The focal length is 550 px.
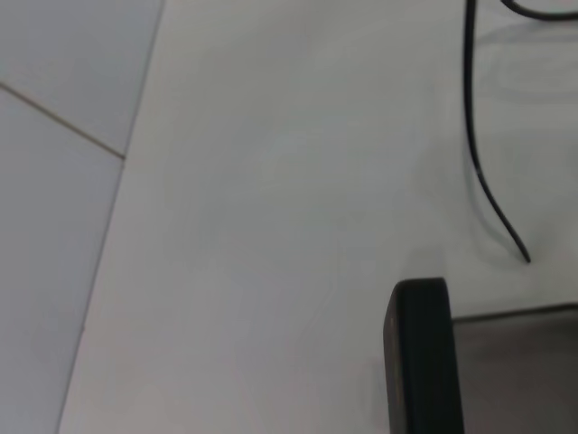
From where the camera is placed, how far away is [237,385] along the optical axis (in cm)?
32.1

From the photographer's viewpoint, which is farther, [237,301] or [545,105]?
[237,301]

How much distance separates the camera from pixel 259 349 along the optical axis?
0.32 m

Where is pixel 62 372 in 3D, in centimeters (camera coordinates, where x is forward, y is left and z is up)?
(38.7, 15.3, -10.6)

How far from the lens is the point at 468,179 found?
11.24 inches

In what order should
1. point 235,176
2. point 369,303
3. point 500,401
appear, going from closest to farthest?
1. point 500,401
2. point 369,303
3. point 235,176

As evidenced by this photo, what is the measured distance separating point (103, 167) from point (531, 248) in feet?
1.04

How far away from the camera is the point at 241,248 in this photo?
35.9cm

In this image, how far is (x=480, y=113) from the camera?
296 millimetres

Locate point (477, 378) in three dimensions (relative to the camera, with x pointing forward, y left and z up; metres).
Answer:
(0.244, -0.086, -0.070)

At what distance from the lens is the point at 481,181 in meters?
0.28

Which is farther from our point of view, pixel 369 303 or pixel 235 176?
pixel 235 176

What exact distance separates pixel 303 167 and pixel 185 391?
6.22 inches

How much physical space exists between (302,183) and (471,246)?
0.389 ft

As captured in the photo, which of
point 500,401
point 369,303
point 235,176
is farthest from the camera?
point 235,176

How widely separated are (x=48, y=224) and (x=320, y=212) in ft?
0.65

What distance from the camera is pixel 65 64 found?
16.50 inches

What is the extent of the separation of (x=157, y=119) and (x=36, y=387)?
22.7 cm

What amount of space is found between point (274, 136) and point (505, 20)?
0.517ft

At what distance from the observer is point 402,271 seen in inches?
11.31

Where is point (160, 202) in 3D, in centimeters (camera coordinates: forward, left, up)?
(42.6, 9.5, 1.3)

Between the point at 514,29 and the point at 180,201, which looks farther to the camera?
the point at 180,201

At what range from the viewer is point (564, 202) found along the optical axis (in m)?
0.25
